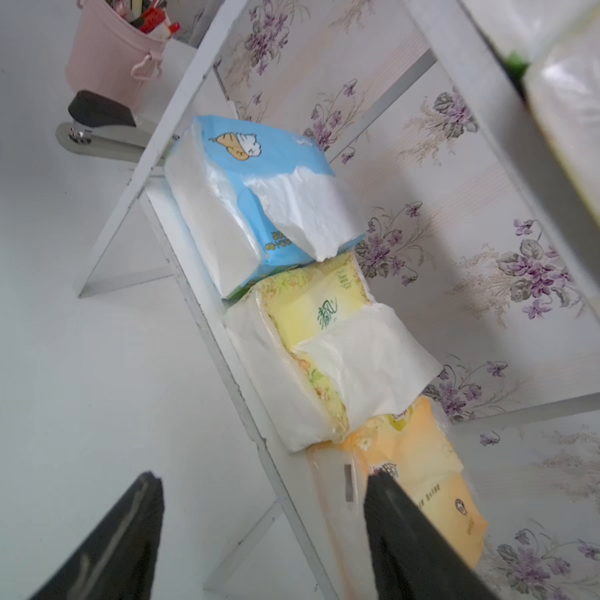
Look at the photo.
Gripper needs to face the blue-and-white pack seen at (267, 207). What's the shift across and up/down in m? right by 0.003 meters, up by 0.043 meters
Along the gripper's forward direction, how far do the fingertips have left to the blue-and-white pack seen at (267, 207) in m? about 0.140 meters
